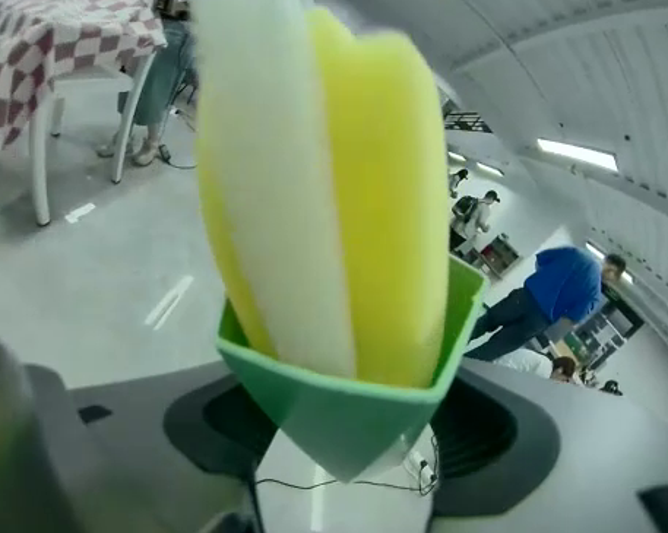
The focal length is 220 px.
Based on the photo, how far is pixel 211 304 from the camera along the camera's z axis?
38.01 inches

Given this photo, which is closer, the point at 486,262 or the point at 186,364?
the point at 186,364

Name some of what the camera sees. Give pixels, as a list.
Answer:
- green cup [348,415]

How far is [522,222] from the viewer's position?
353.0cm

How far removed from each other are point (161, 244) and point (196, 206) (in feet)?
1.39

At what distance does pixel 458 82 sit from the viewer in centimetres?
254.3

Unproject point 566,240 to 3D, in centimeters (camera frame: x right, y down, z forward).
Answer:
(445.3, -41.5, 287.0)

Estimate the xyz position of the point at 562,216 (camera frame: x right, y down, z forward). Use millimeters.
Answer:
(4231, -852, 2772)

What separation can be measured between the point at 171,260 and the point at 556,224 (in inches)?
209.54

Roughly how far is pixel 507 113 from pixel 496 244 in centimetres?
264.8

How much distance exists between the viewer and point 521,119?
2.22m

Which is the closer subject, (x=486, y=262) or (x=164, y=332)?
(x=164, y=332)

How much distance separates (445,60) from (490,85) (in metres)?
0.87

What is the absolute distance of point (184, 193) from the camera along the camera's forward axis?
52.05 inches

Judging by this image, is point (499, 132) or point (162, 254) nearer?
point (162, 254)

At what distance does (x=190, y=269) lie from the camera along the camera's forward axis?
3.339 ft

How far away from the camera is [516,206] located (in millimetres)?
3742

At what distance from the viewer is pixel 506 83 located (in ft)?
5.99
